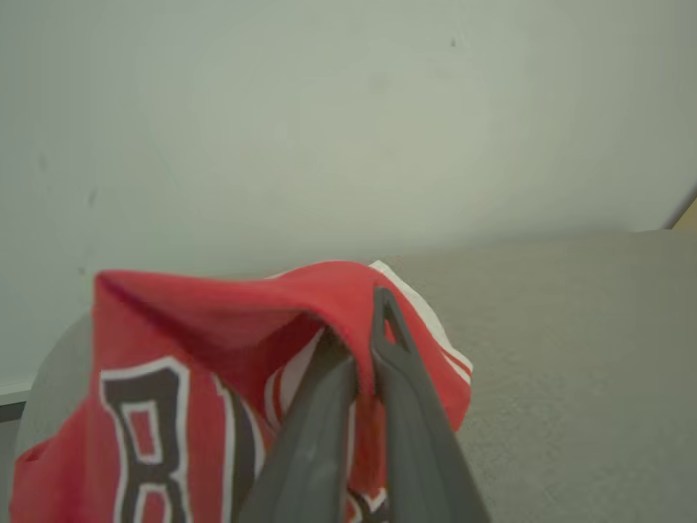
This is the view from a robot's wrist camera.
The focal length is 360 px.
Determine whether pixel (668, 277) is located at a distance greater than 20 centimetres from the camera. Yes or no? yes
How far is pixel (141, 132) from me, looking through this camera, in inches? 13.8 inches
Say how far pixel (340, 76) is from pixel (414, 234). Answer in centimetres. 23.8 centimetres
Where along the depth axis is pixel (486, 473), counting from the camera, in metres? 0.171 metres
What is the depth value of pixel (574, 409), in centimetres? 21.0 centimetres
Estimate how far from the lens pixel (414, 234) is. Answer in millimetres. 526 millimetres
